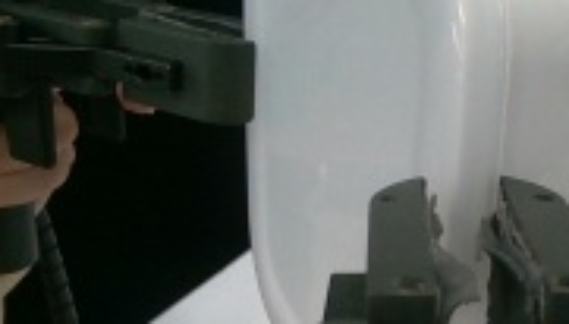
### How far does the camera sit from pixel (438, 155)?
~11.4 cm

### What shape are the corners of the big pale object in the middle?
Rounded

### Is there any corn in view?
No, there isn't

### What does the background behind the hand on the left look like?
It is mostly plain black, with a pale area below it.

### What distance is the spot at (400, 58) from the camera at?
~13.6 cm

